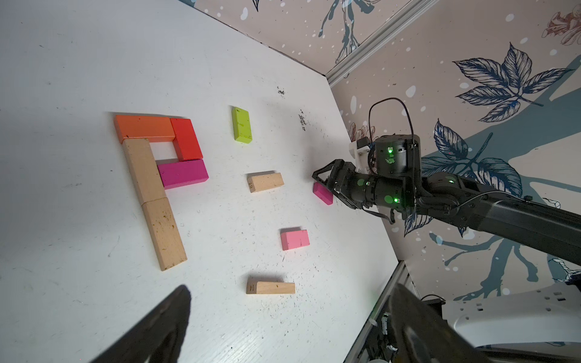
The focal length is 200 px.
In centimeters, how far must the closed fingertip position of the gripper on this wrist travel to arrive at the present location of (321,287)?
34.9

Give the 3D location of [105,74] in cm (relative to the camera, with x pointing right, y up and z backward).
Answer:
(-23.5, 12.3, -26.0)

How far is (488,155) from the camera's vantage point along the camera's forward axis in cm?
55.5

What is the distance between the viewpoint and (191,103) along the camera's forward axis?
33.6 cm

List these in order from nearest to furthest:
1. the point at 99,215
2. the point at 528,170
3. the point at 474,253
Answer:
the point at 99,215
the point at 528,170
the point at 474,253

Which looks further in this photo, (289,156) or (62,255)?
(289,156)

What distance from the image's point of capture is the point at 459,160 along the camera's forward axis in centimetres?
59.9

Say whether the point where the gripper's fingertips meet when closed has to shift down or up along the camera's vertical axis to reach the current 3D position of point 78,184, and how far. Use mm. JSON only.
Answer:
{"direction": "up", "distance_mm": 43}

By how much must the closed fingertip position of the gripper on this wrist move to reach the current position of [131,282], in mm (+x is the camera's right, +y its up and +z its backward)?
(-164, -52, -116)

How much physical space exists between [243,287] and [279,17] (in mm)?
613

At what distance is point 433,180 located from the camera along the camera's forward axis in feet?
1.134

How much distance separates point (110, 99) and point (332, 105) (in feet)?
2.172

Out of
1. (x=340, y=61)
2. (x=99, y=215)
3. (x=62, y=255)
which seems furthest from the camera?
(x=340, y=61)

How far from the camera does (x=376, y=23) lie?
691 mm

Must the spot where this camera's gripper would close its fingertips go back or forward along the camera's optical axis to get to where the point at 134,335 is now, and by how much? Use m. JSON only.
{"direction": "back", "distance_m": 0.029}

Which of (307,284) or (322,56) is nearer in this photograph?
(307,284)

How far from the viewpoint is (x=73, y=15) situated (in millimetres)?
257

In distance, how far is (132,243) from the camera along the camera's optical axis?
0.732ft

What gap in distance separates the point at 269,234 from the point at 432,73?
67.9 centimetres

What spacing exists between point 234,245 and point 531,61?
2.566ft

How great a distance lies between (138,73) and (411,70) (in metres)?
0.752

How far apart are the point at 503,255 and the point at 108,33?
96.7cm

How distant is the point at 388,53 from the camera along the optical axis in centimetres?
72.1

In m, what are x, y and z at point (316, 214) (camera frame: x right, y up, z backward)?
(0.064, -0.079, -0.473)

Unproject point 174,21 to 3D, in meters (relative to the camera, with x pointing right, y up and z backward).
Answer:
(-0.208, 0.265, -0.369)

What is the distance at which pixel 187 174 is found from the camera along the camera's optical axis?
275 millimetres

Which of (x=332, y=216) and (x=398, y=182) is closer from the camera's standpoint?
(x=398, y=182)
